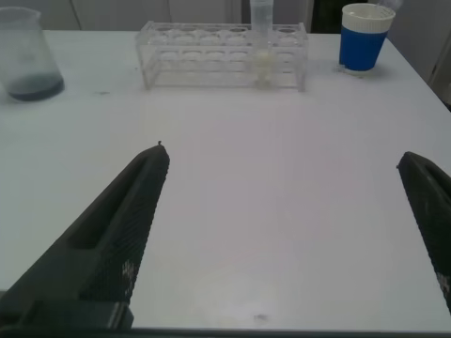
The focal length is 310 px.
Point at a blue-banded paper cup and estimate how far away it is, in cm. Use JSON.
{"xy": [367, 18], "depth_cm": 43.3}
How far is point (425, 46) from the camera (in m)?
1.454
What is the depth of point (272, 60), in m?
0.433
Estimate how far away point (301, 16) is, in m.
1.133
